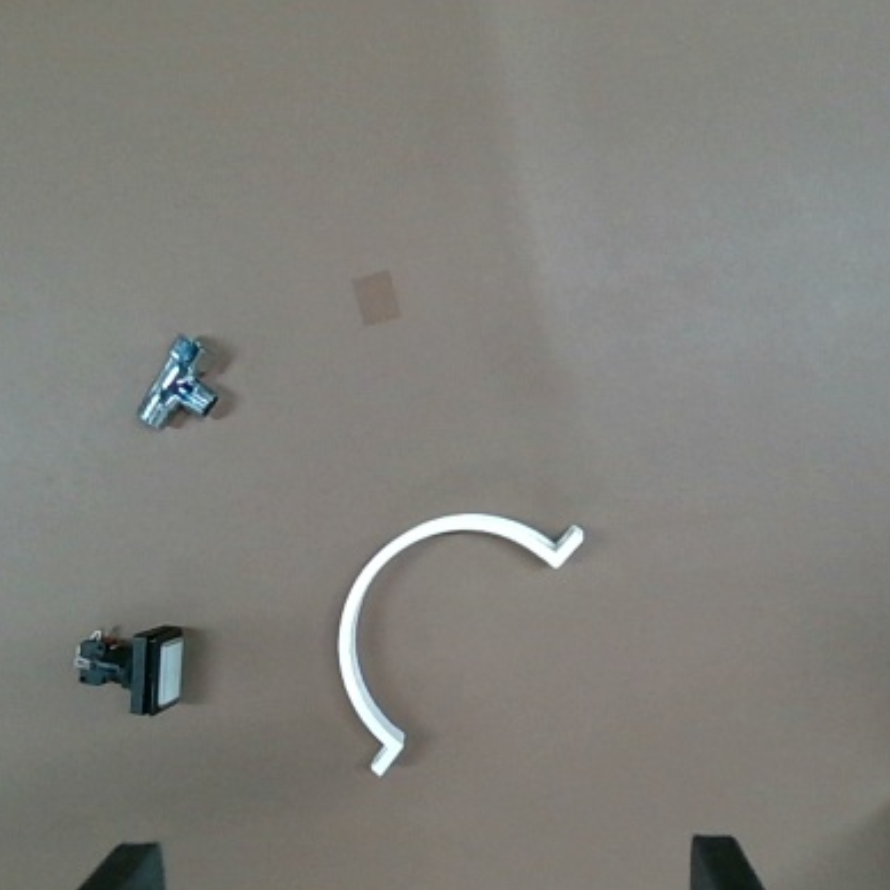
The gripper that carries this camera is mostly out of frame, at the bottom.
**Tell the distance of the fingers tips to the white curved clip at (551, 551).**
About 38.5 centimeters

